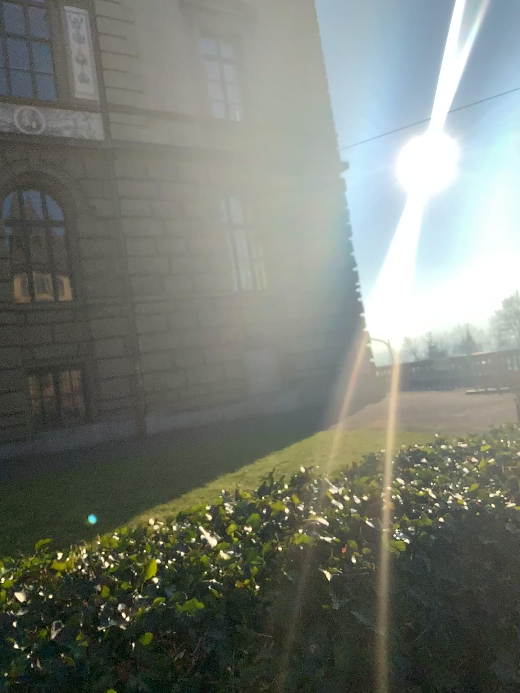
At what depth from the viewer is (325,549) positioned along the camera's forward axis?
1.51m

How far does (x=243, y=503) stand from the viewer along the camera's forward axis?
1821 millimetres

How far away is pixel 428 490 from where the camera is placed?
1.85 m

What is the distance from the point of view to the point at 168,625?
123cm

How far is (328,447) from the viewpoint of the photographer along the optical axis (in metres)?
2.54

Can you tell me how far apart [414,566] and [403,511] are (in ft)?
0.77

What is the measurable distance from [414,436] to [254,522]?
1097 millimetres

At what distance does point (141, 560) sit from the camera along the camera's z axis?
1.45m

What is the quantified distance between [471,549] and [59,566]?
3.57ft

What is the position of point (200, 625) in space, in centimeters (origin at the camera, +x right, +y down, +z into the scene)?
(-13, 62, 125)

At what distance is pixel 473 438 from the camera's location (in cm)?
235

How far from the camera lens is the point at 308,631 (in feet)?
4.27

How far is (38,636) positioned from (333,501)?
37.4 inches

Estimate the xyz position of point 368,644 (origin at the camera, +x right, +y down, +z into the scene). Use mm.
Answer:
(246, 687, 1308)

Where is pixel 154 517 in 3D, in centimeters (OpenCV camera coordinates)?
(-32, 55, 178)

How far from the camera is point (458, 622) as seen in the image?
1.44 meters
